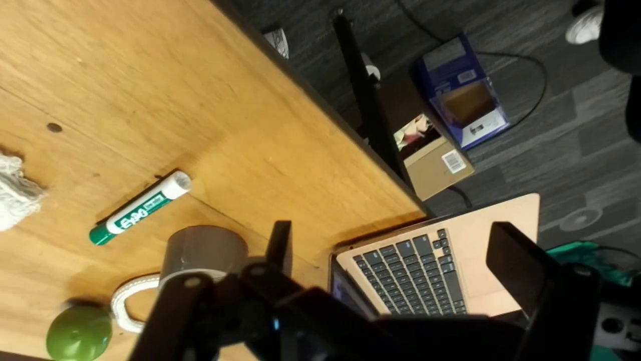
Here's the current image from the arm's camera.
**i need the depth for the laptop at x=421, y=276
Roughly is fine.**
44cm.

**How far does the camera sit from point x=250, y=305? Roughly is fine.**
11cm.

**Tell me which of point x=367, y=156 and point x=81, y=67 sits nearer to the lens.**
Point x=81, y=67.

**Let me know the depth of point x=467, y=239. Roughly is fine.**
39cm.

